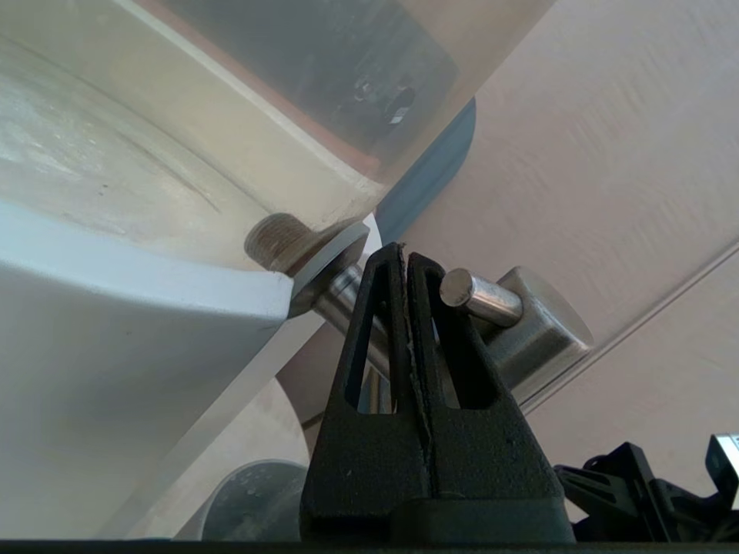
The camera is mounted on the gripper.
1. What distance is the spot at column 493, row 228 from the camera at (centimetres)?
93.9 centimetres.
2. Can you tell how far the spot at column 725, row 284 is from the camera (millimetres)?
Approximately 881 millimetres.
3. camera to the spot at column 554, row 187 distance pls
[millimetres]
It's roughly 893 millimetres from the lens.
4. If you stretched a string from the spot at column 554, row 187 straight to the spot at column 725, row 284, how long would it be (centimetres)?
34.1 centimetres or so.
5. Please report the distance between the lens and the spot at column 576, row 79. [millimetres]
Roughly 833 millimetres.
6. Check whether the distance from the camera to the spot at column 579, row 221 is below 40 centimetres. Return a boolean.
false
